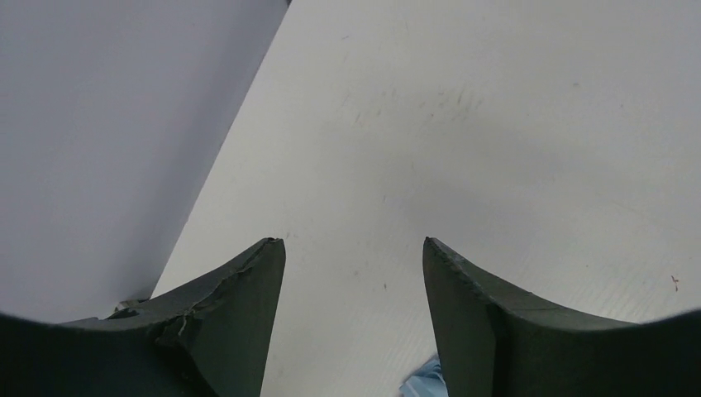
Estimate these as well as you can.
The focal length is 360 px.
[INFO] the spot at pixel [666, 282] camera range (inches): 10.7
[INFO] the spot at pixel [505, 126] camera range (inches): 13.4
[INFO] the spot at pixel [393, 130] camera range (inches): 15.4
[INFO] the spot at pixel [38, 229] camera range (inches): 15.9
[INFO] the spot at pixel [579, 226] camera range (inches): 11.9
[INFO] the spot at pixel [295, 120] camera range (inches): 17.7
